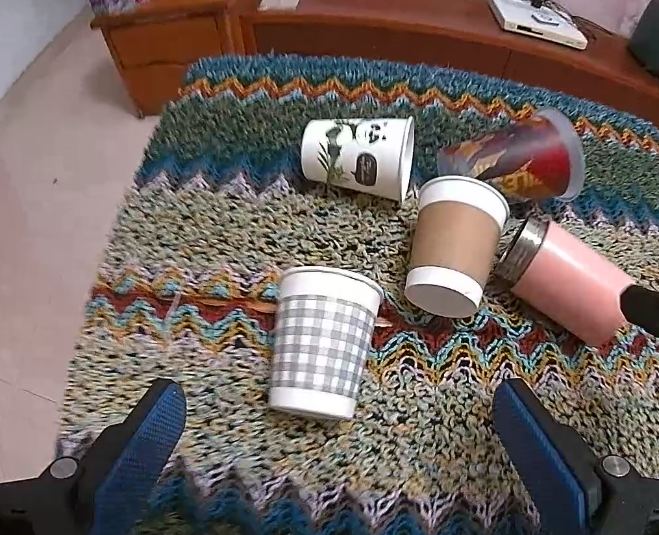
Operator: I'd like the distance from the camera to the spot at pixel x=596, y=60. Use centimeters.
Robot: About 100.2 centimeters
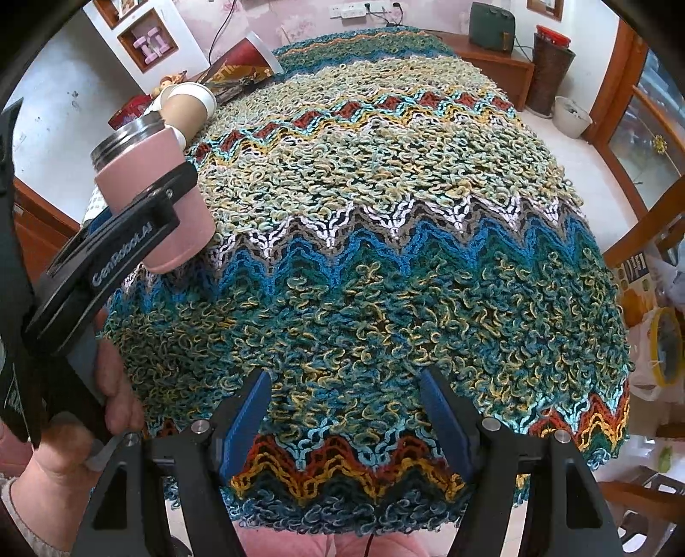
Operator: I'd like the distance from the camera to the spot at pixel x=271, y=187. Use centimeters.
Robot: About 18.1 centimeters
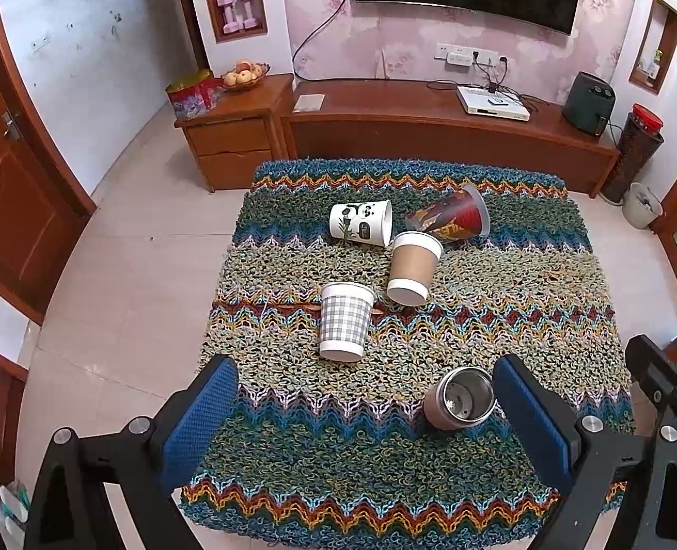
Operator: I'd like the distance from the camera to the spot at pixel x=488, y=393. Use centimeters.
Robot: About 28.2 centimeters
